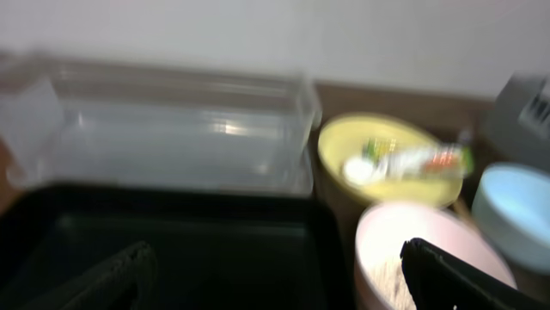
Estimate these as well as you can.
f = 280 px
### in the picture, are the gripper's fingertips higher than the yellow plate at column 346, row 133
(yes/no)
No.

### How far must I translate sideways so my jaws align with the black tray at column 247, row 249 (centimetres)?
Left: 2.7 cm.

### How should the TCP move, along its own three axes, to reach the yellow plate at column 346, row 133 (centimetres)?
Right: 10.2 cm, down: 8.0 cm and forward: 31.5 cm.

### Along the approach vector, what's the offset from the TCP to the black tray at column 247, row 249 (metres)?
0.122 m.

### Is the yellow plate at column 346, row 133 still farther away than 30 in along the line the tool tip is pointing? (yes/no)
No.

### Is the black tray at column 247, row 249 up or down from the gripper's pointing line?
Down.

